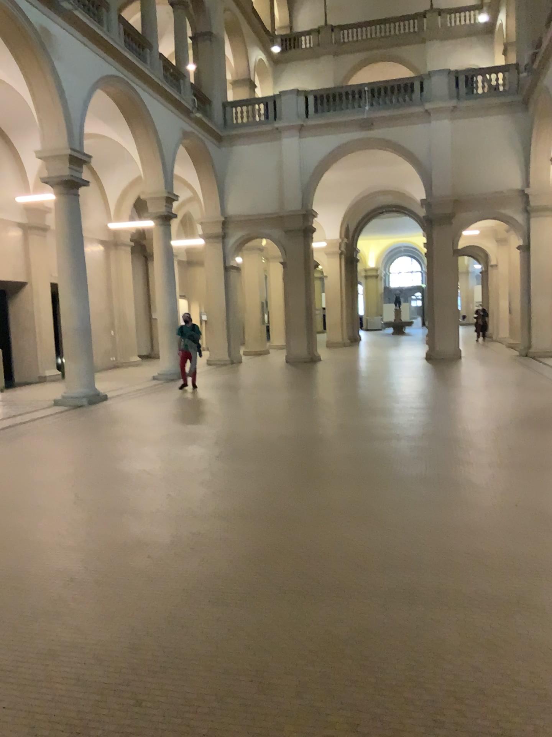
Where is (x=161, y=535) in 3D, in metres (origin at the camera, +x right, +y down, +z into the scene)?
(-0.80, 1.24, 4.34)

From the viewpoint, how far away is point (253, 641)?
113 inches

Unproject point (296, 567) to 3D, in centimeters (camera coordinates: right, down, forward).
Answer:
(13, 125, 370)

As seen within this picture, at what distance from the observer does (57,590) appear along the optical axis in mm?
3531

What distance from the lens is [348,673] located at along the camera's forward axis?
260cm

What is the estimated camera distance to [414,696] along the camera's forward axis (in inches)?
96.0

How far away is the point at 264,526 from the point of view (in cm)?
441

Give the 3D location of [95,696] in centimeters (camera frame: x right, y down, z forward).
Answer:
(-74, 139, 253)

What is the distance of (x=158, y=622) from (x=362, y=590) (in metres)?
1.10

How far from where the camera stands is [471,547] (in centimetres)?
389

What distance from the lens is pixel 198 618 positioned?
3.12m

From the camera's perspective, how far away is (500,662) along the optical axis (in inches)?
104

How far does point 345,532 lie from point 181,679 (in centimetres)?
185

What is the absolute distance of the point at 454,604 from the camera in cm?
316
